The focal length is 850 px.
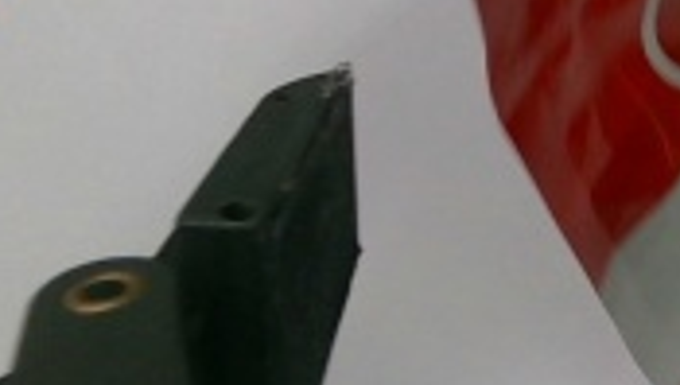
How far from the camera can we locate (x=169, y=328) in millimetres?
69

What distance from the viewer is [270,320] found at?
0.256 feet

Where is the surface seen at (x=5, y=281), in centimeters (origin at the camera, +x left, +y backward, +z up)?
(12.0, -34.0, -3.1)

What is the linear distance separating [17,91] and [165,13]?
0.07 m

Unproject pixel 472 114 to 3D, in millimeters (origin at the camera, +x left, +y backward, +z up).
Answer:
(-50, -312, 29)

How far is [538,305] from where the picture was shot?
0.27 metres

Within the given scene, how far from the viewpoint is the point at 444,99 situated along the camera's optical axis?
0.32 metres

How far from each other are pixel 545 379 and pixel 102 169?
0.635ft

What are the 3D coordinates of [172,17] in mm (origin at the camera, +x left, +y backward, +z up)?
(73, -386, 79)

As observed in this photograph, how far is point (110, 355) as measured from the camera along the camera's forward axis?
0.07 metres

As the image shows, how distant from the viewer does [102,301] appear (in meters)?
0.07

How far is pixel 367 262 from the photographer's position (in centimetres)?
29.6

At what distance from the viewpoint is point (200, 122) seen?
350 millimetres

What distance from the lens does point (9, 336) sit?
0.33 meters

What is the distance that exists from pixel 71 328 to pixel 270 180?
21 millimetres
